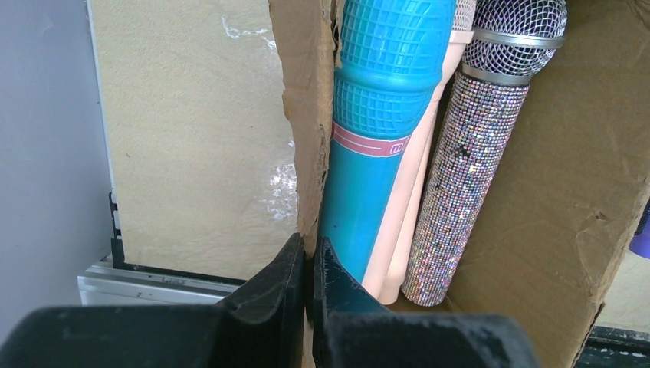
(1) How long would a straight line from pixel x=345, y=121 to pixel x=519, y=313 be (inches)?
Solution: It's about 7.3 in.
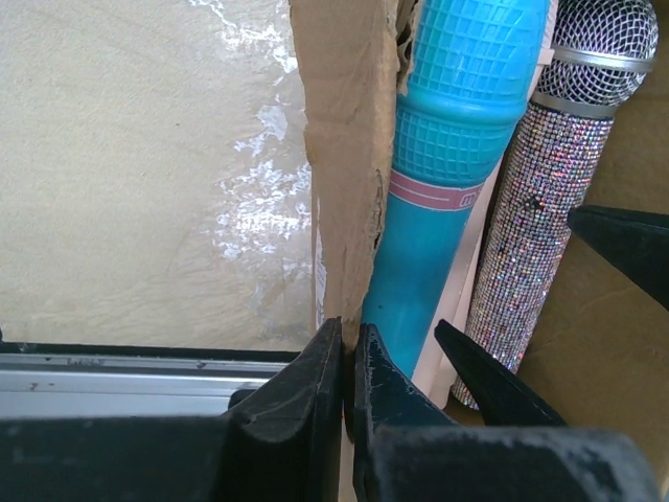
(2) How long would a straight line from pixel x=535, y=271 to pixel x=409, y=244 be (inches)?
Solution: It's about 3.4 in.
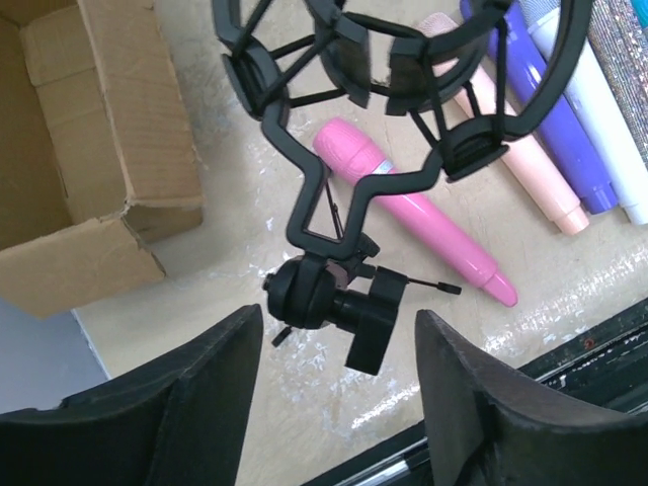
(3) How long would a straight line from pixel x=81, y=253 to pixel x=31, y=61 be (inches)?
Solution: It's about 10.4 in.
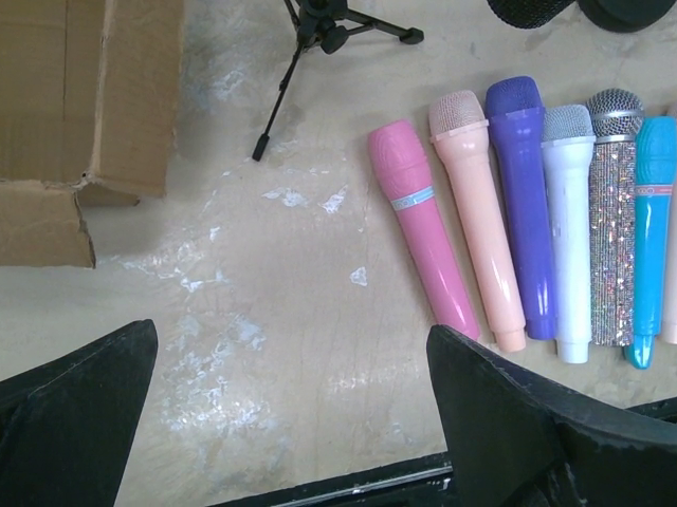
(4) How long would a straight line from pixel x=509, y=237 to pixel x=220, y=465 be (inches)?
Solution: It's about 13.1 in.
